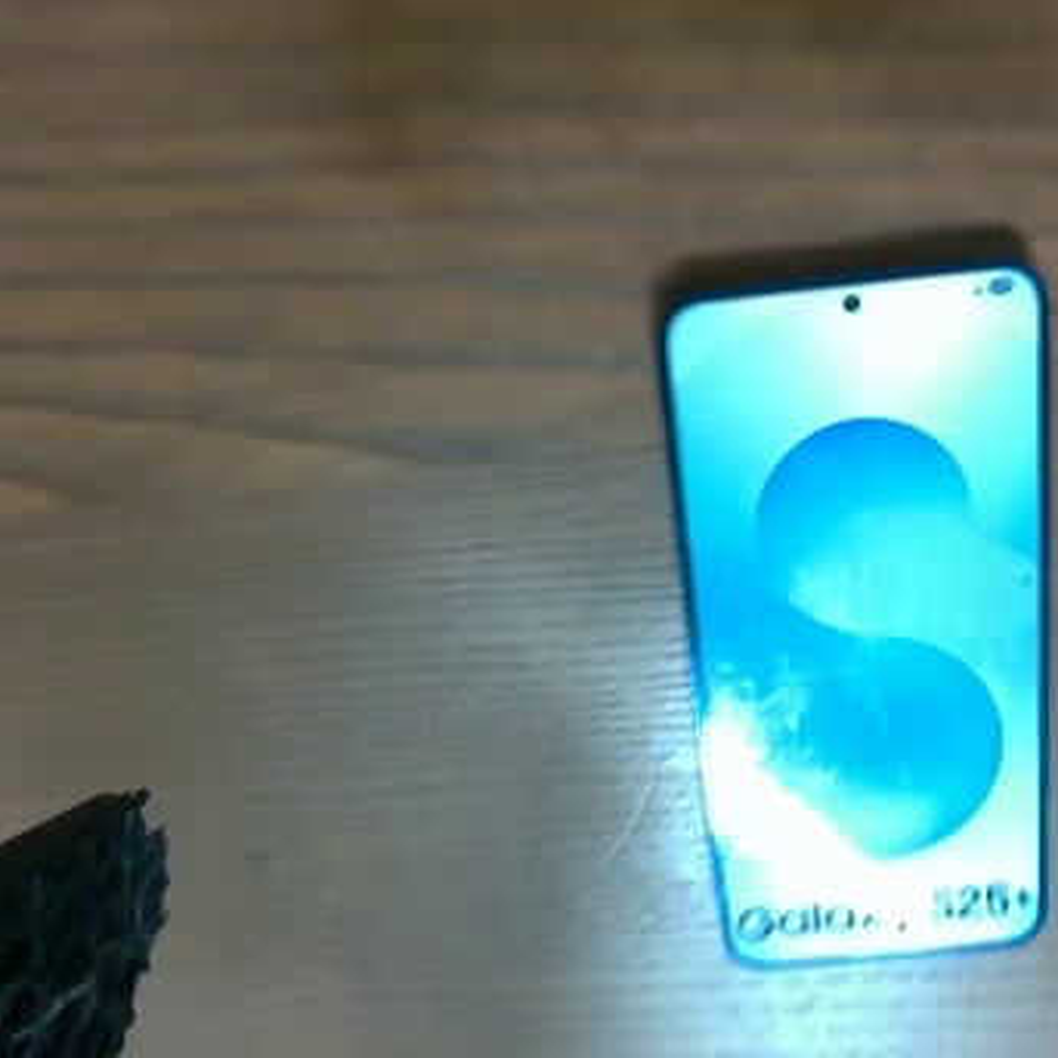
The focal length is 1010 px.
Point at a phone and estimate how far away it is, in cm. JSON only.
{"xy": [849, 351], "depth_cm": 19.6}
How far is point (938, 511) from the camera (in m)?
0.20
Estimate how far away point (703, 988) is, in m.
0.25
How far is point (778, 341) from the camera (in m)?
0.20
